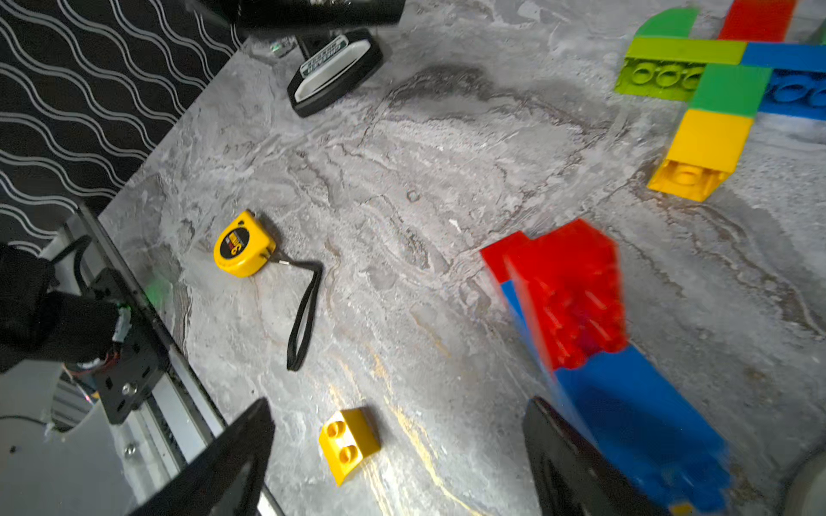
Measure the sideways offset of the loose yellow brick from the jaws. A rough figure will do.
left by 3 cm
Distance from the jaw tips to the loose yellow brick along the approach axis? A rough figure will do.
5 cm
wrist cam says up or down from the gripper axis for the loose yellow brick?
down
